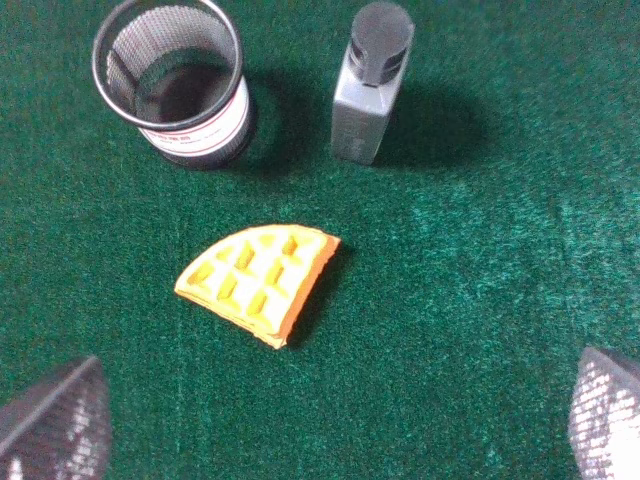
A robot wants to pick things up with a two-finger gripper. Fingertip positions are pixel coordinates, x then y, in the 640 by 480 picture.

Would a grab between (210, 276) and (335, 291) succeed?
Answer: No

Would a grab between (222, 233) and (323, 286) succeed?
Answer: Yes

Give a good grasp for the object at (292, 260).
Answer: [[219, 238], [312, 315]]

